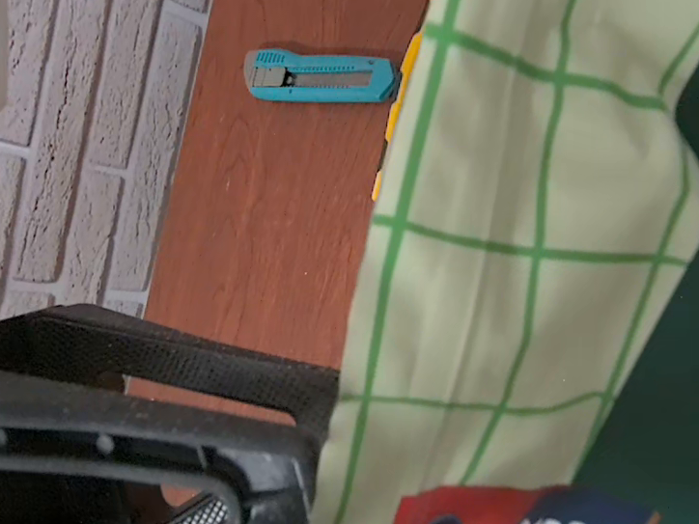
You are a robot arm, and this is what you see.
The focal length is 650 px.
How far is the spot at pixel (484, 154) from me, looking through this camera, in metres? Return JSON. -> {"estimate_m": 0.084}
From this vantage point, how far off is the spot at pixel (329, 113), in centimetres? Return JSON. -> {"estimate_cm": 44.1}
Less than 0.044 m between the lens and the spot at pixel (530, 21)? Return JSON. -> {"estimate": false}
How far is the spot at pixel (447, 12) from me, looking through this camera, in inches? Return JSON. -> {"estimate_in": 3.1}
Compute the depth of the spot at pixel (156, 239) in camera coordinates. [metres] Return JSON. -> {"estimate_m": 0.667}
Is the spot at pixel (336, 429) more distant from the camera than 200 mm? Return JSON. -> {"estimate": false}
